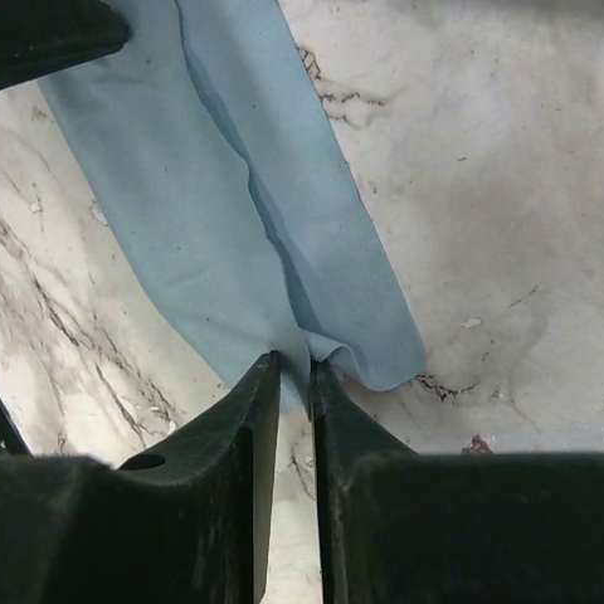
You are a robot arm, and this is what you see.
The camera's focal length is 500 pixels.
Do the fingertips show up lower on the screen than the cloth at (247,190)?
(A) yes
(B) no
A
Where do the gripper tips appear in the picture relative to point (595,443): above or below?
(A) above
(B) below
A
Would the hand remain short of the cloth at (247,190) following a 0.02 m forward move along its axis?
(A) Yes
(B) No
A
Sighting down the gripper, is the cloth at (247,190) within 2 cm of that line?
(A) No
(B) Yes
A
